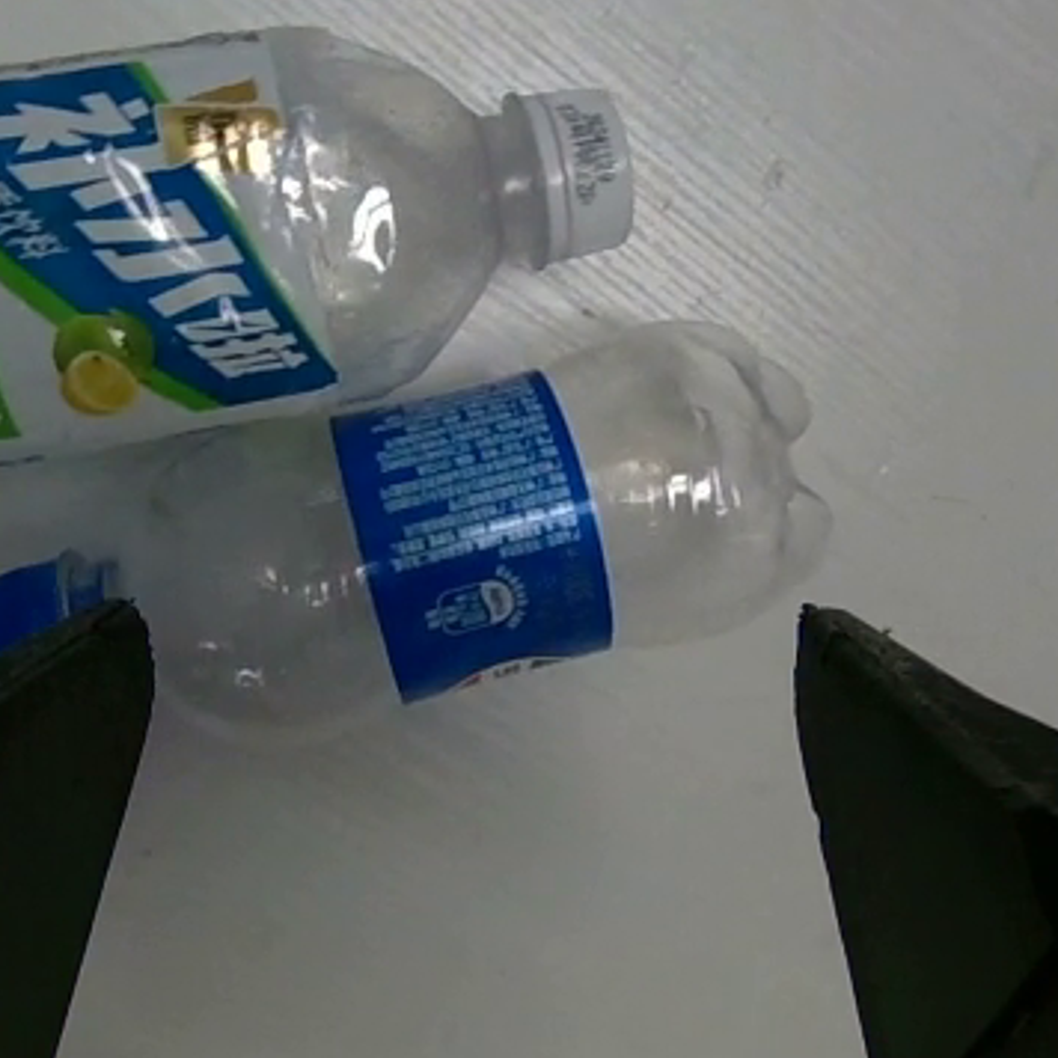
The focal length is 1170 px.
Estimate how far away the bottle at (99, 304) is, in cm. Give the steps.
True size ≈ 5.9 cm
Edge pixels: (65, 60), (119, 442)
Size in pixels = √((119 - 65)² + (442 - 60)²) = 386 px
Depth = focal length · true size / size in pixels = 1170 · 5.9 / 386 = 17.9 cm
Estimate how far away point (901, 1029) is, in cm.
11.0
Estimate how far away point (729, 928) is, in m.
0.29
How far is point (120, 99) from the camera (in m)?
0.17
